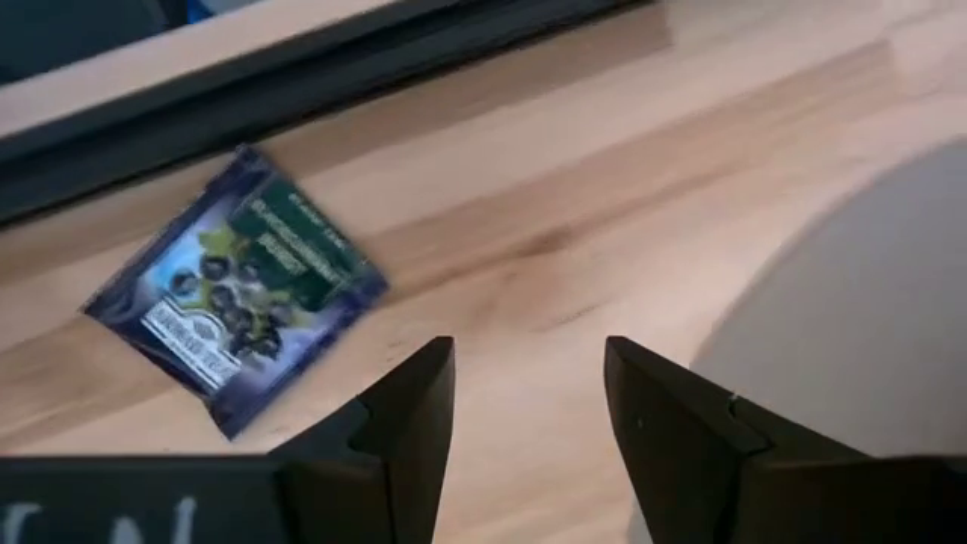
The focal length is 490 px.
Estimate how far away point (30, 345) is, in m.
0.160
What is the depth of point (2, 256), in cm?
15.7
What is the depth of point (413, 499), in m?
0.070
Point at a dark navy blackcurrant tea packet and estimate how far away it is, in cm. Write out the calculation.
Pixel: (250, 284)
Edge pixels: (165, 369), (320, 212)
Size in pixels = sqrt((320 - 165)^2 + (369 - 212)^2) = 221 px
Physical size ≈ 7.3 cm
Depth = focal length * physical size / size in pixels = 490 * 7.3 / 221 = 16.2 cm
